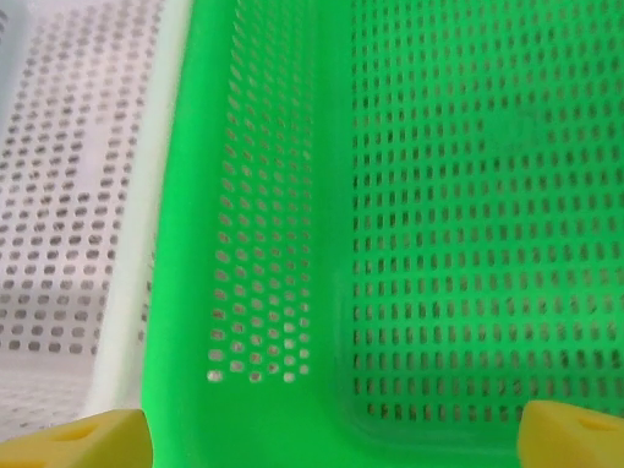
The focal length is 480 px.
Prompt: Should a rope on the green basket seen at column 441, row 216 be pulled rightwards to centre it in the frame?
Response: No

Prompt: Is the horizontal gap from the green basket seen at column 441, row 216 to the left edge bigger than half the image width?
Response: Yes

